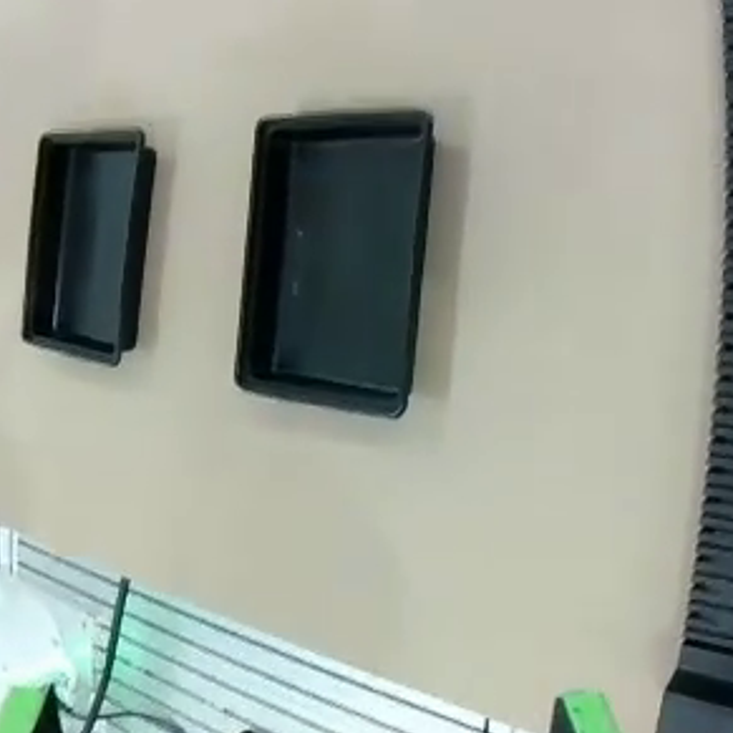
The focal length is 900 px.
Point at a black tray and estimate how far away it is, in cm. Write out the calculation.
Location: (338, 202)
Edge pixels: (322, 403), (347, 114)
Span in pixels = √((347 - 322)² + (403 - 114)²) = 290 px
Physical span ≈ 19.1 cm
Distance = focal length · physical span / span in pixels = 900 · 19.1 / 290 = 59.3 cm
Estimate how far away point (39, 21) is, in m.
0.784
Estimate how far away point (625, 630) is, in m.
0.499
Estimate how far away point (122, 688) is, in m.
1.029
